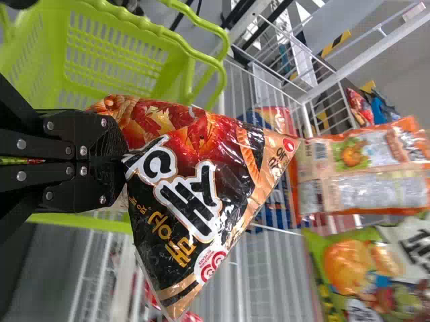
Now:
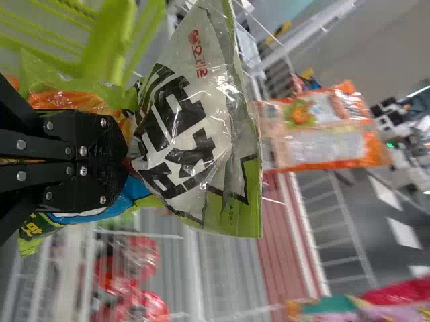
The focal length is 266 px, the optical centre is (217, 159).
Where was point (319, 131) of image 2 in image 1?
[372, 175]
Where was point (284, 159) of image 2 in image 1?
[332, 203]
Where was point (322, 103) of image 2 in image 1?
[377, 143]
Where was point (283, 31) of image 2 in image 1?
[341, 41]
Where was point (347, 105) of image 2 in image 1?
[407, 146]
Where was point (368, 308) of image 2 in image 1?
out of view
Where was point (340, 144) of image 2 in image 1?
[397, 190]
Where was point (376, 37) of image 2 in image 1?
out of view
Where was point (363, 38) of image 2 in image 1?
out of view
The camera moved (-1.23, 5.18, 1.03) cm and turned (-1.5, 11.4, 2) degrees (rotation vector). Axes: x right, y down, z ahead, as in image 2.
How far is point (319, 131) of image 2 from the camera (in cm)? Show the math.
In image 1: (372, 175)
Lens distortion: small
With the camera's turn undone = (372, 175) rotated by (1.5, -11.4, -2) degrees = (308, 163)
Parallax in y = 163 - 131 = 32 px
Pixels from centre = 163 - 159 = 4 px
Depth = (focal length * move down - pixels from centre * move ahead) / parallax = (266 * 5.18 - 4 * 1.03) / 32 = (1377.88 - 4.12) / 32 = 1373.76 / 32 = 42.9 cm
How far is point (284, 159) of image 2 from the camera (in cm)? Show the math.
In image 1: (332, 203)
Lens distortion: small
With the camera's turn undone = (332, 203) rotated by (1.5, -11.4, -2) degrees = (274, 190)
Parallax in y = 190 - 159 = 31 px
Pixels from centre = 190 - 159 = 31 px
Depth = (focal length * move down - pixels from centre * move ahead) / parallax = (266 * 5.18 - 31 * 1.03) / 31 = (1377.88 - 31.93) / 31 = 1345.95 / 31 = 43.4 cm
